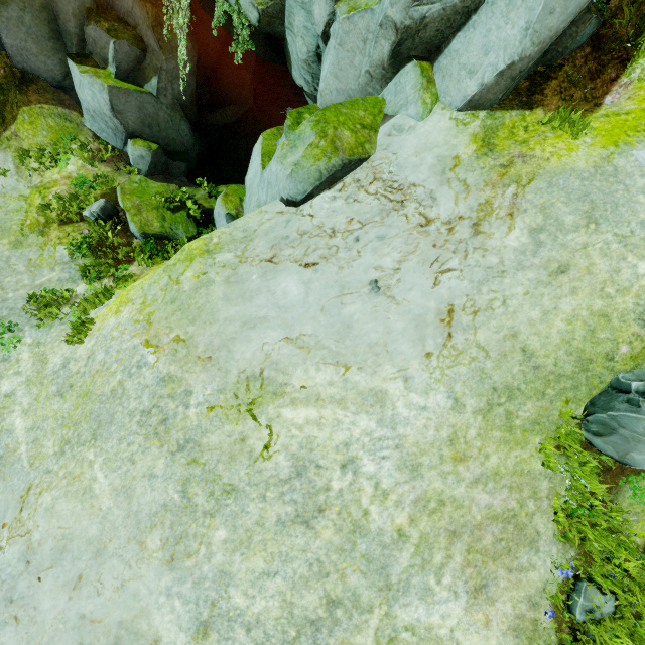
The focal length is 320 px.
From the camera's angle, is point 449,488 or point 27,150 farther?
point 27,150

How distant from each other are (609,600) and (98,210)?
1506 centimetres

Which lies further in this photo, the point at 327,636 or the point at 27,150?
the point at 27,150

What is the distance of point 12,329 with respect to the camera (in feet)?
30.9

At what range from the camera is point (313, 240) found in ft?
21.1

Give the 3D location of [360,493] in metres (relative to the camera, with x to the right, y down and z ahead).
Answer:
(0.61, 2.78, 5.24)

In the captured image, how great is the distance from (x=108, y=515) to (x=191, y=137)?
518 inches

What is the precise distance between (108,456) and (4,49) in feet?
47.2

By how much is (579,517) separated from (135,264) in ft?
42.5

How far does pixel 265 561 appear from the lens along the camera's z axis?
5.31 m

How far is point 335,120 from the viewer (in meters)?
6.40

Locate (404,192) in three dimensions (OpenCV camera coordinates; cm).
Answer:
(157, -248, 617)

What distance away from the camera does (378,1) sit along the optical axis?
5859 mm

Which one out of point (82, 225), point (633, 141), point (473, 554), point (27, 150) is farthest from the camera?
point (27, 150)

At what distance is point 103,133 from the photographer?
12.0 m

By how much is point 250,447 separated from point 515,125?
7.56 m

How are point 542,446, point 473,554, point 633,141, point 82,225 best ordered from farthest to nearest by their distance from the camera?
1. point 82,225
2. point 633,141
3. point 473,554
4. point 542,446

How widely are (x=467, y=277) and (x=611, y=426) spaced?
113 inches

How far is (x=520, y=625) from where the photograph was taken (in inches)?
196

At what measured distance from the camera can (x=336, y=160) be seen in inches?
246

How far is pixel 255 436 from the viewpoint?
566 cm

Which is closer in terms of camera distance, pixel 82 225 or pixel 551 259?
pixel 551 259

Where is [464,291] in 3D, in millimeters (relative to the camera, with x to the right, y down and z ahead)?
(2374, -515, 5406)
